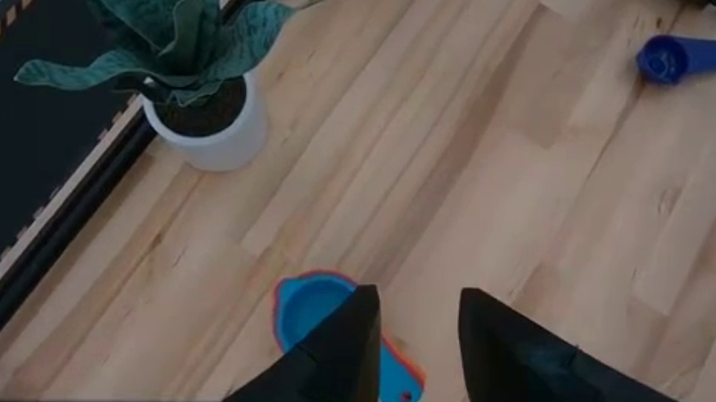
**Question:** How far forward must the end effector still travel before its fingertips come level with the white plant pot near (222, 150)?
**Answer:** About 13.3in.

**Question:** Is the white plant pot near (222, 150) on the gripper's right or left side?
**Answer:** Left.

